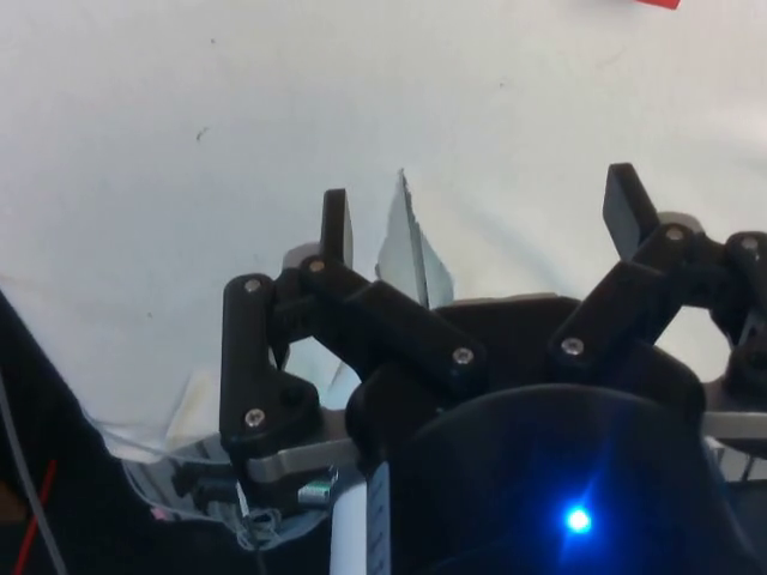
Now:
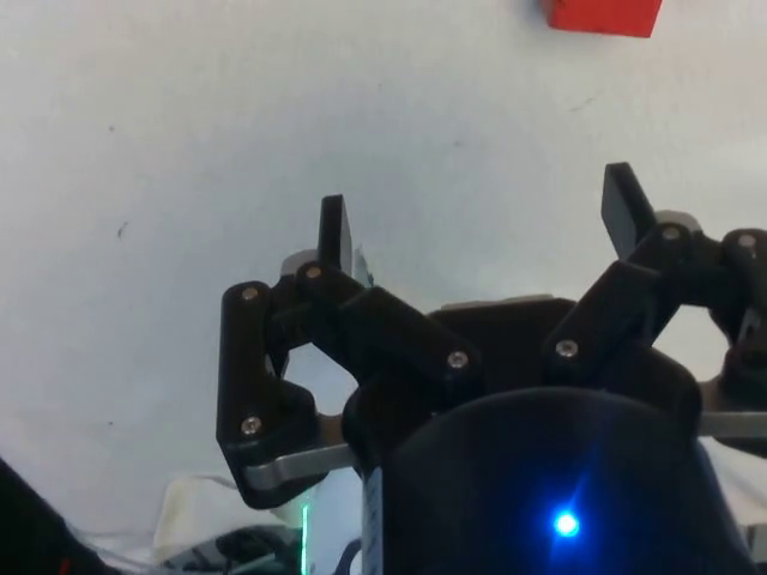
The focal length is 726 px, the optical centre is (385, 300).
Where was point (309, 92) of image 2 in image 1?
[388, 27]
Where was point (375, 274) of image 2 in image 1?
[412, 195]
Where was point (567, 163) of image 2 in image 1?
[588, 111]
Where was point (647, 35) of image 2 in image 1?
[673, 7]
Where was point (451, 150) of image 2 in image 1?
[496, 90]
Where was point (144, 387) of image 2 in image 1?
[187, 283]
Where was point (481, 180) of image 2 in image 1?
[516, 118]
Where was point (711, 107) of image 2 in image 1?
[708, 75]
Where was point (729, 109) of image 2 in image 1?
[722, 78]
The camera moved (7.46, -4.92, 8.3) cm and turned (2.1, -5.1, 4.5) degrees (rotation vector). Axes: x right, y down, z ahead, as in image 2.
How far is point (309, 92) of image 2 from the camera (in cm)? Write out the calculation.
Match in image 1: (388, 27)
Lens distortion: small
Corrected for the turn = (388, 27) rotated by (-2.1, 5.1, -4.5) degrees = (432, 54)
Shift in x = 432 - 309 = 123 px
Pixels from centre = 432 - 385 = 47 px
Depth = (focal length × move right - pixels from centre × move ahead) / shift = (726 × 7.46 - 47 × 8.3) / 123 = (5415.96 - 390.1) / 123 = 5025.86 / 123 = 40.9 cm
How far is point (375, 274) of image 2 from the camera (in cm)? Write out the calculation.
Match in image 1: (412, 195)
Lens distortion: small
Corrected for the turn = (412, 195) rotated by (-2.1, 5.1, -4.5) degrees = (469, 217)
Shift in x = 469 - 375 = 94 px
Pixels from centre = 469 - 385 = 84 px
Depth = (focal length × move right - pixels from centre × move ahead) / shift = (726 × 7.46 - 84 × 8.3) / 94 = (5415.96 - 697.2) / 94 = 4718.76 / 94 = 50.2 cm
